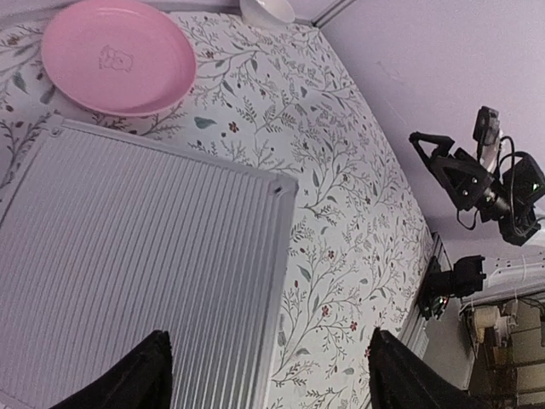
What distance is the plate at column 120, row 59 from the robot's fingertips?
35.2 cm.
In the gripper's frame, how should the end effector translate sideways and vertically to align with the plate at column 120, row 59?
Left 18.3 cm, up 11.6 cm.
